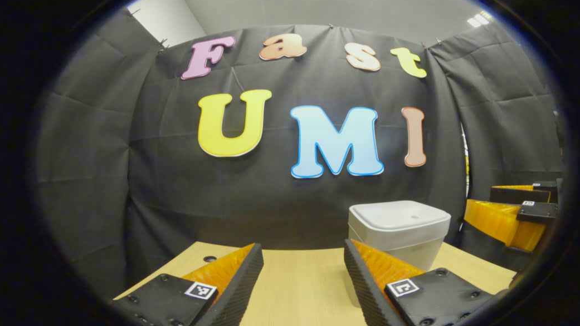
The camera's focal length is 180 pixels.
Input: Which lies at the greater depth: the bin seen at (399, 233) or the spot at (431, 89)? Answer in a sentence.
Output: In this photo, of the bin seen at (399, 233) and the spot at (431, 89), the more distant one is the spot at (431, 89).
